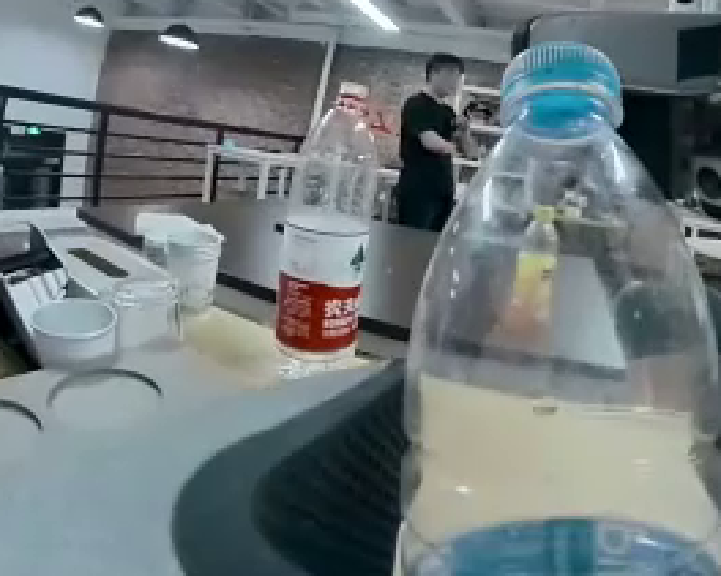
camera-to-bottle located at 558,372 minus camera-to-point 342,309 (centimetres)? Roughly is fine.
-39 cm
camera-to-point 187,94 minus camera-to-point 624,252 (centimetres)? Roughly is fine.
557 cm
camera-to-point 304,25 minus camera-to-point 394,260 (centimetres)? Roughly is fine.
376 cm
